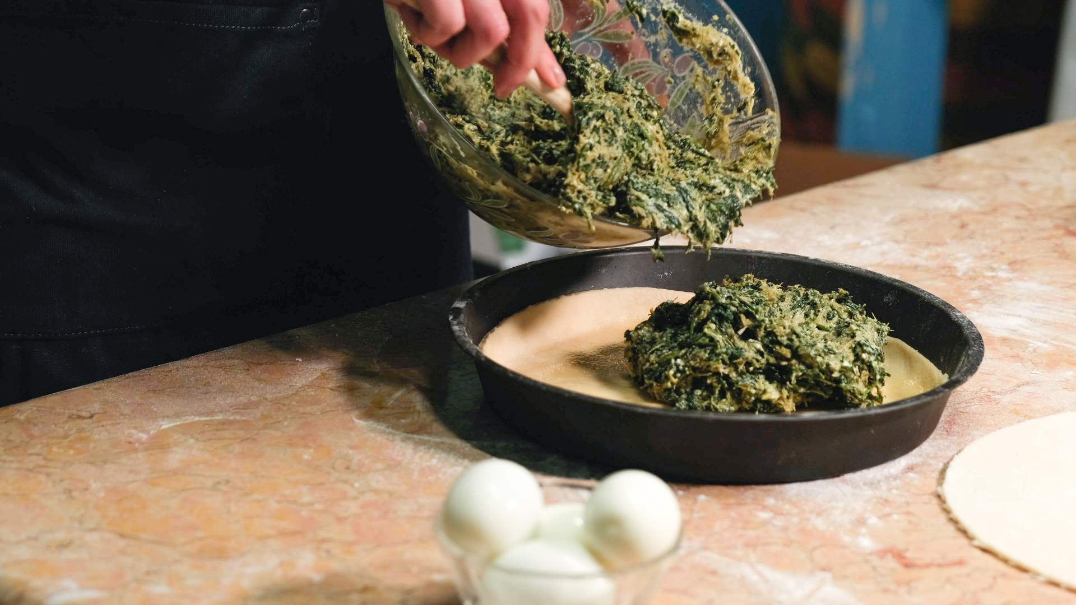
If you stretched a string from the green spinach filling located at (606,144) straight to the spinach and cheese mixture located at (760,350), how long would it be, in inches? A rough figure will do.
6 inches
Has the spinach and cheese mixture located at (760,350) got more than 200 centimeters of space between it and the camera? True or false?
false
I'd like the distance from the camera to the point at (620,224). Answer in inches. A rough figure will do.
35 inches
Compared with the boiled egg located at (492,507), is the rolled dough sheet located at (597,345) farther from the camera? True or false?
true
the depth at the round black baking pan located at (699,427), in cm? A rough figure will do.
79 centimeters
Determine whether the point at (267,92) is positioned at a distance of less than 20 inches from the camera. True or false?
false
